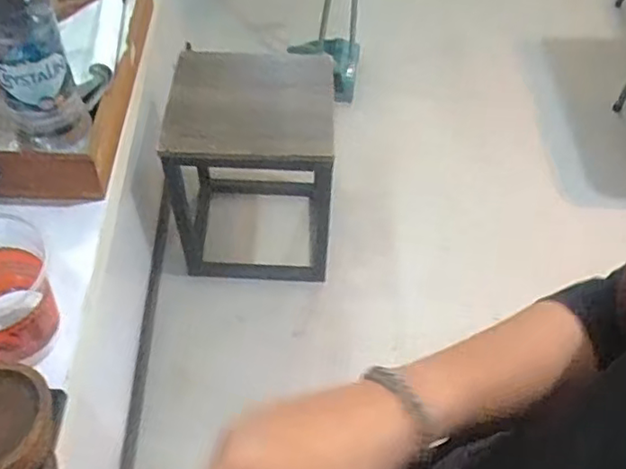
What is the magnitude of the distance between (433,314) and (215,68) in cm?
98.7

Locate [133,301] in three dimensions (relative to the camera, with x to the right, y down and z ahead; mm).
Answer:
(-438, 164, 1527)

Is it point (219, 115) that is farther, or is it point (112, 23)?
point (219, 115)

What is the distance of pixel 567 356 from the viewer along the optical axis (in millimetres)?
358

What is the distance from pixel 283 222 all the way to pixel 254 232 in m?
0.090

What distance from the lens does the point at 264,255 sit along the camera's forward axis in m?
1.831

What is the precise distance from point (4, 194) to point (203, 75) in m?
0.802

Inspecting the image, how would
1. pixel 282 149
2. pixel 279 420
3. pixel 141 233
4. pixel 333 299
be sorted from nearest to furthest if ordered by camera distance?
pixel 279 420 < pixel 282 149 < pixel 141 233 < pixel 333 299

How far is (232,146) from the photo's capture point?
1.242 meters

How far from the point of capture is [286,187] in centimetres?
174.2

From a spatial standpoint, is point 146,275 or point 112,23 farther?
point 146,275

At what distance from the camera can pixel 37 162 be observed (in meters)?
0.564

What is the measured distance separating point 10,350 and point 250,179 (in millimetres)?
1271

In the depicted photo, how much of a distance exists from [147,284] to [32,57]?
3.592ft

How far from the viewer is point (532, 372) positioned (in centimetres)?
35.7

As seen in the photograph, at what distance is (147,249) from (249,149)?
44.7 centimetres

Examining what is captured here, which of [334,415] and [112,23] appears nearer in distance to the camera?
[334,415]

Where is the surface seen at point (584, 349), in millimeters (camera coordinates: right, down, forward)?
(155, 66, 357)

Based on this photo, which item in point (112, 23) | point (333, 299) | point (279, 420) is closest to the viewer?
point (279, 420)

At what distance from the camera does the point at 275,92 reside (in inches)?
52.22

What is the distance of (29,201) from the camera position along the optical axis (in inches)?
22.64

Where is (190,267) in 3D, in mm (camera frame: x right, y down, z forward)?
(-307, 82, 1565)

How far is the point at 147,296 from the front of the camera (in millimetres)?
1539
